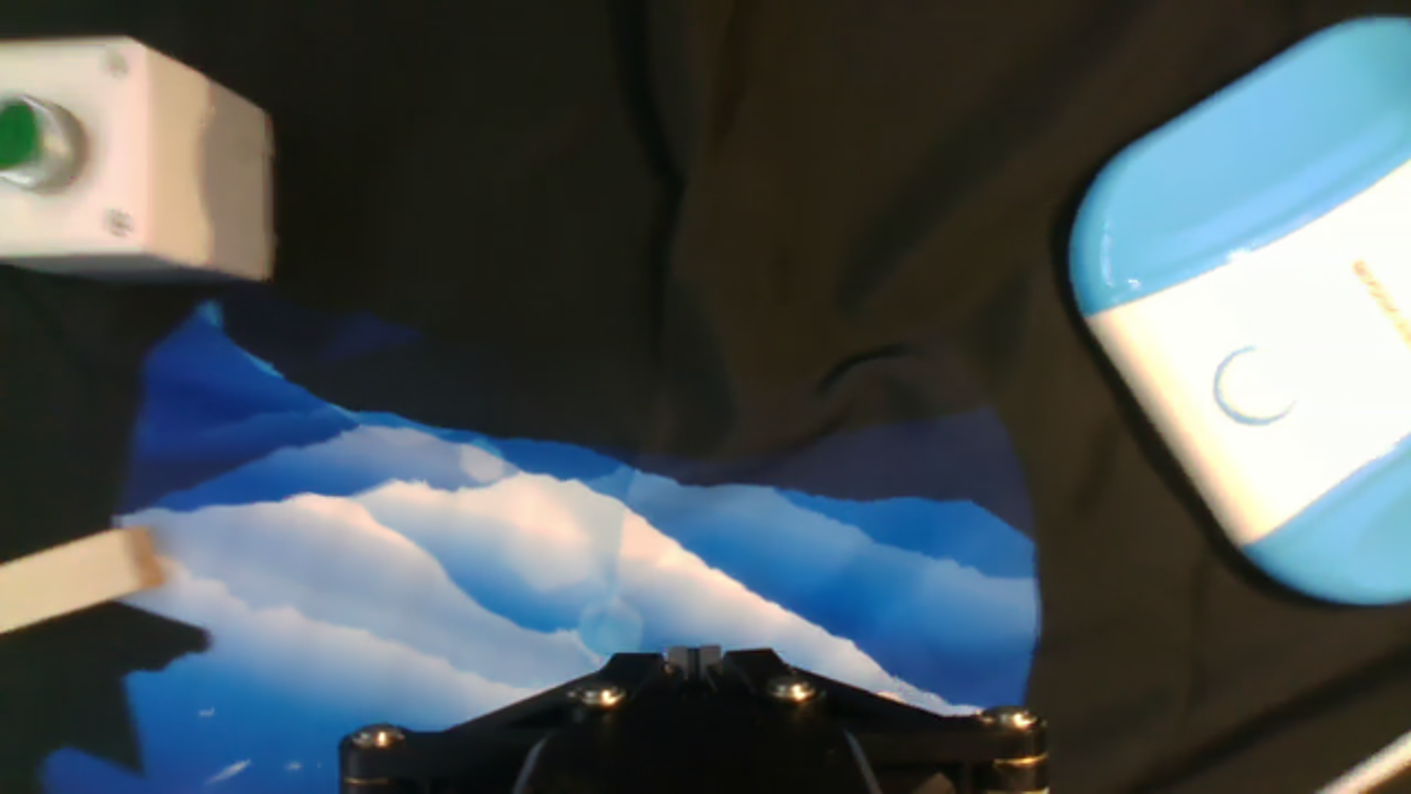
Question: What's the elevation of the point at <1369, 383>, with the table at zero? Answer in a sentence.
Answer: The point at <1369, 383> is 1.2 in above the table.

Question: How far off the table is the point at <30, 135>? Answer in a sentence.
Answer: Relative to the table, the height of the point at <30, 135> is 3.1 in.

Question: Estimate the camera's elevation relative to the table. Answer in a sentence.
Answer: The camera is 14.3 in above the table.

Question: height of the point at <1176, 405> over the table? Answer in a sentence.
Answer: Measured up from the table, the point at <1176, 405> is at 0.9 in.

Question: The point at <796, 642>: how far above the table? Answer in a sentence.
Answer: The point at <796, 642> is 0.0 in above the table.

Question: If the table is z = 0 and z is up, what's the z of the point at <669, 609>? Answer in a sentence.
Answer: The point at <669, 609> is 0.0 in above the table.

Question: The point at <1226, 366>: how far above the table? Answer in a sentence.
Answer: The point at <1226, 366> is 1.1 in above the table.

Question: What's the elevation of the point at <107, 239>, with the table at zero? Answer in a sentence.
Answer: Relative to the table, the height of the point at <107, 239> is 2.7 in.

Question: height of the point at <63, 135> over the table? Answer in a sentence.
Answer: Relative to the table, the height of the point at <63, 135> is 2.9 in.

